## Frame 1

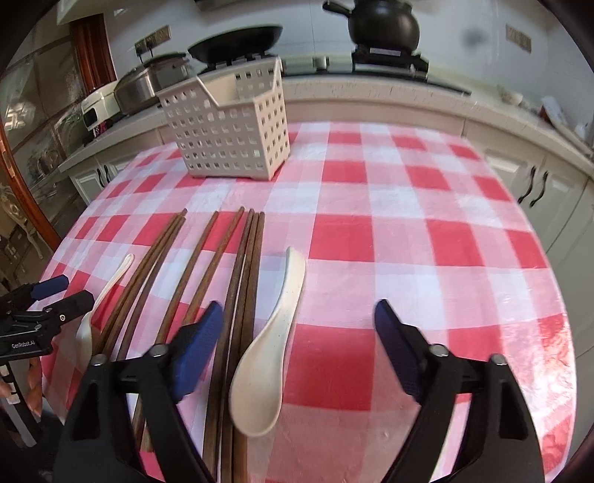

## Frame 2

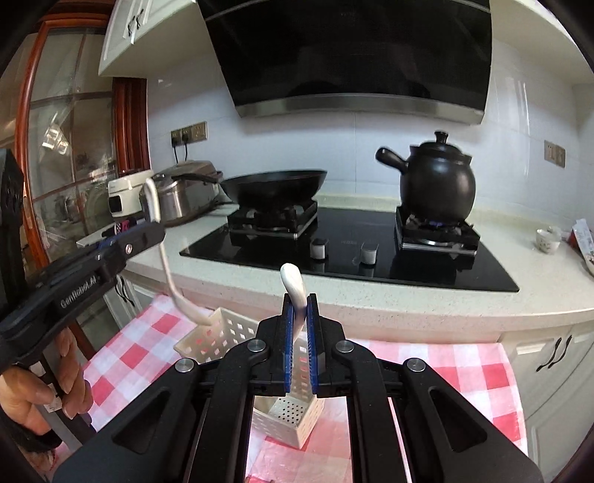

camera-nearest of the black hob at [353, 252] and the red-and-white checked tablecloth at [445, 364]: red-and-white checked tablecloth
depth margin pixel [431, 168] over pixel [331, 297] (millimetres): 75
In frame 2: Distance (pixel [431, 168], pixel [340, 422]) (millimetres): 523
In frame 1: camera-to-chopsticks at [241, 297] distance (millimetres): 171
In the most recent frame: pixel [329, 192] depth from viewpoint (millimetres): 891
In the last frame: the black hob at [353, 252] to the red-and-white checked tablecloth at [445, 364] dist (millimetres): 308
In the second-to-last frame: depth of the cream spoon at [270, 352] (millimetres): 132
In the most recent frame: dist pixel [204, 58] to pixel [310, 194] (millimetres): 939
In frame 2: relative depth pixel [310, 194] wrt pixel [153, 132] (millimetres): -438
